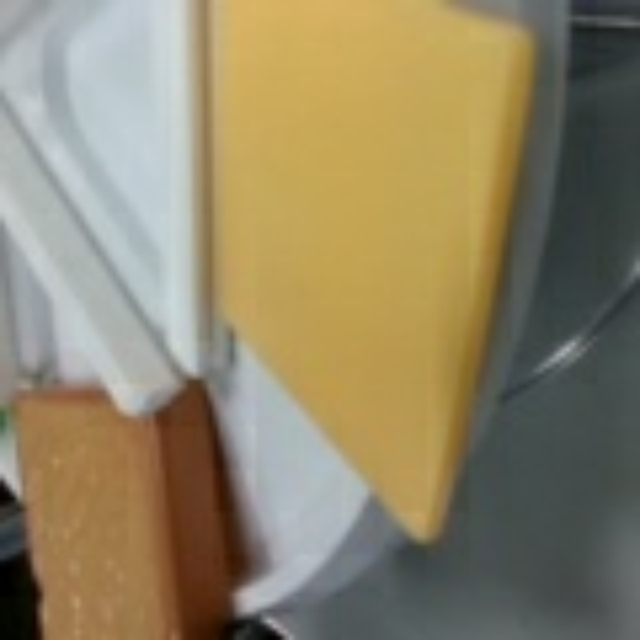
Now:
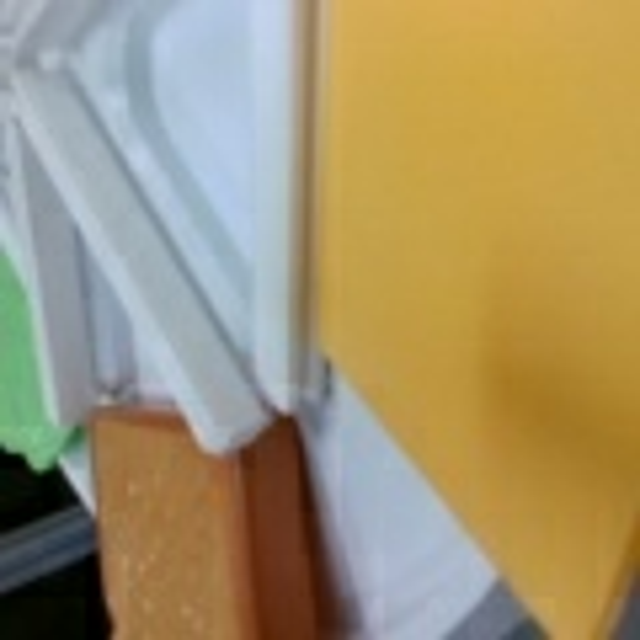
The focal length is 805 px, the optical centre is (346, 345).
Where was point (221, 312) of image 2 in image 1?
[136, 291]
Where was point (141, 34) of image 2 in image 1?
[56, 44]
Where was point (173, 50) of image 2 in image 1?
[86, 59]
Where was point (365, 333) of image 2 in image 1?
[259, 301]
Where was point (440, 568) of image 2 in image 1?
[329, 502]
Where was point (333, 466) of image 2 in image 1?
[239, 425]
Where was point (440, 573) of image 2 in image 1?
[329, 506]
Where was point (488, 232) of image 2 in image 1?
[345, 209]
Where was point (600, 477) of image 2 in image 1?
[427, 392]
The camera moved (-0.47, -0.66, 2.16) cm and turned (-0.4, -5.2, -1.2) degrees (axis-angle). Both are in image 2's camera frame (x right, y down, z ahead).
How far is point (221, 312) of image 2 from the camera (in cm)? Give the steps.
In image 1: (136, 291)
Lens distortion: small
Without the rotation = (136, 291) rotated by (0.4, 5.2, 1.2) degrees = (214, 283)
Disparity in y = 283 - 312 = -29 px
Pixels from centre = 283 - 345 = -62 px
Depth = (focal length · move down - pixels from centre · move ahead) / disparity = (805 · (-0.66) - (-62) · 2.16) / (-29) = (-531.3 - (-133.92)) / (-29) = -397.38 / (-29) = 13.7 cm
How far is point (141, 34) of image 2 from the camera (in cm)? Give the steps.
In image 1: (56, 44)
Lens distortion: small
Without the rotation = (56, 44) rotated by (0.4, 5.2, 1.2) degrees = (142, 41)
Disparity in y = 41 - 34 = 7 px, too small to triangulate
Estimated depth ≈ 14.7 cm
